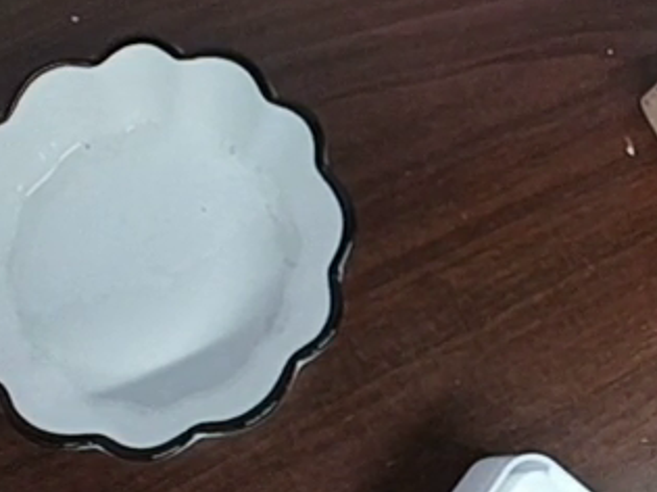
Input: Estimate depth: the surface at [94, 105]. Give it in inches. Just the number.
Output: 9.8
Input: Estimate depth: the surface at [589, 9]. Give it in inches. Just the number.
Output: 12.7
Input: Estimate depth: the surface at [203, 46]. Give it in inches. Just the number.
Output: 11.4
